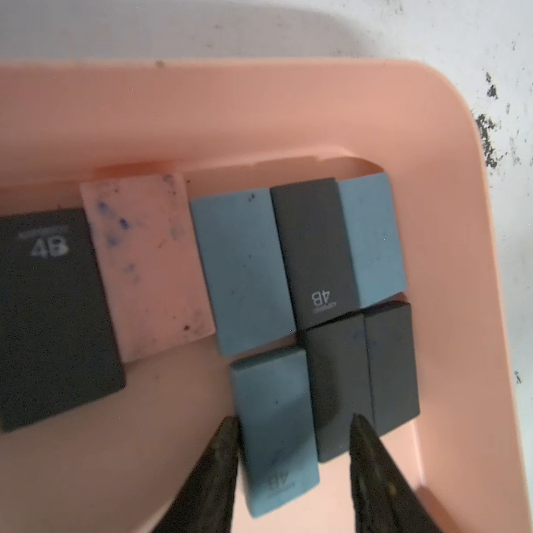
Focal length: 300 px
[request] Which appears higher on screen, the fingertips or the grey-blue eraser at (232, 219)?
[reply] The grey-blue eraser at (232, 219)
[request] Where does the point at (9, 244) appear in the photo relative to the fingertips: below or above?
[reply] Above
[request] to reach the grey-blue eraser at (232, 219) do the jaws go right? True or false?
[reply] False
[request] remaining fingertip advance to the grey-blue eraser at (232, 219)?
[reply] ~2.2 centimeters
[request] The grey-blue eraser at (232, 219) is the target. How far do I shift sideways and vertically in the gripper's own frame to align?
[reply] Left 1.9 centimeters / up 5.8 centimeters
